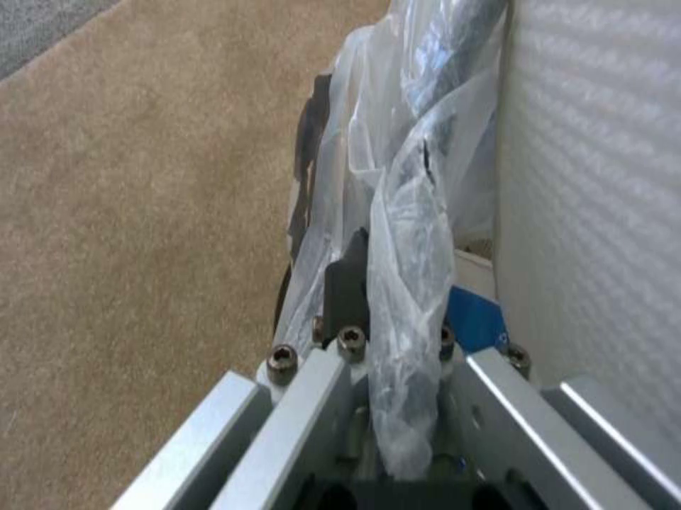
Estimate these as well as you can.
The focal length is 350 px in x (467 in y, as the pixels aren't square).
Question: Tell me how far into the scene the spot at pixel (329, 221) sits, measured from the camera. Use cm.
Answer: I'd say 16 cm.

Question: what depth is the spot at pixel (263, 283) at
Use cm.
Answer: The camera is 40 cm from the spot at pixel (263, 283).

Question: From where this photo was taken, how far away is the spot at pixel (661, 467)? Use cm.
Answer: Roughly 6 cm.

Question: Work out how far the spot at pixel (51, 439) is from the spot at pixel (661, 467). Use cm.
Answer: Just about 39 cm.

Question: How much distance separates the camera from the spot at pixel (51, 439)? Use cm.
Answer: I'd say 29 cm.

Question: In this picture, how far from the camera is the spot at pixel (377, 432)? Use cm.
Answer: 9 cm, roughly.

